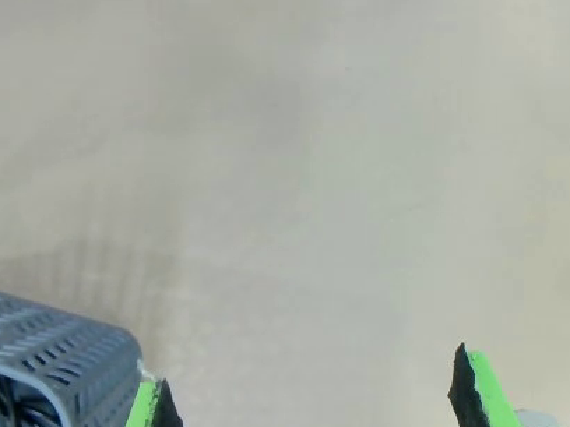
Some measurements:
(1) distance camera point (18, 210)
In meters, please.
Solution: Point (18, 210) has a depth from the camera of 0.319 meters.
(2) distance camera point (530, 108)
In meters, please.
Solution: Point (530, 108) has a depth from the camera of 0.296 meters.
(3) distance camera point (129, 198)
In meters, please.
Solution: Point (129, 198) has a depth from the camera of 0.314 meters.
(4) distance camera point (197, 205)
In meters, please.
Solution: Point (197, 205) has a depth from the camera of 0.311 meters.
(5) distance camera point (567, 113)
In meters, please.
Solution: Point (567, 113) has a depth from the camera of 0.294 meters.
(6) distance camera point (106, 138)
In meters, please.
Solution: Point (106, 138) has a depth from the camera of 0.314 meters.
